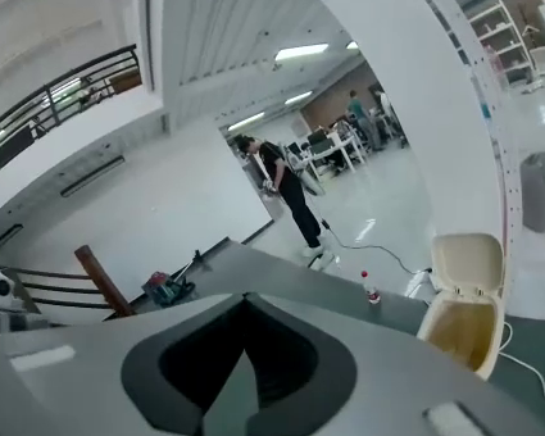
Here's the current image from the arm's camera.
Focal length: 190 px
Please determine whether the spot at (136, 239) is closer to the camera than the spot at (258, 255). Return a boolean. false
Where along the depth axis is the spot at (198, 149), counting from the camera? about 381 centimetres
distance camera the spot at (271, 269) about 209 centimetres
